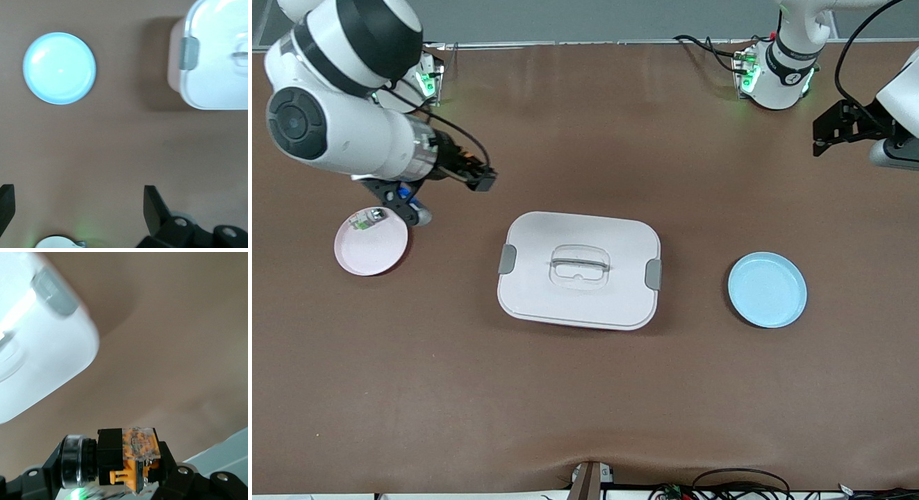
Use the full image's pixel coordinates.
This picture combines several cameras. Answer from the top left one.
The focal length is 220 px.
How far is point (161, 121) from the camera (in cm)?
64.2
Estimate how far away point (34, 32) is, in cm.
56.5
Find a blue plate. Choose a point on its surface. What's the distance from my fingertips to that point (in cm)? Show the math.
Where the fingertips would meet: pixel (78, 197), depth: about 16.4 cm
Blue plate: pixel (60, 68), depth: about 58.0 cm
Forward = object depth - fingertip depth = 58.0 - 16.4 = 41.6 cm
Right of the fingertips: about -7.6 cm
Down from the fingertips: about -18.6 cm
Total distance = sqrt(forward^2 + right^2 + down^2) = sqrt(41.6^2 + (-7.6)^2 + (-18.6)^2) = 46.2 cm
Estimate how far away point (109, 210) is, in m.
0.704
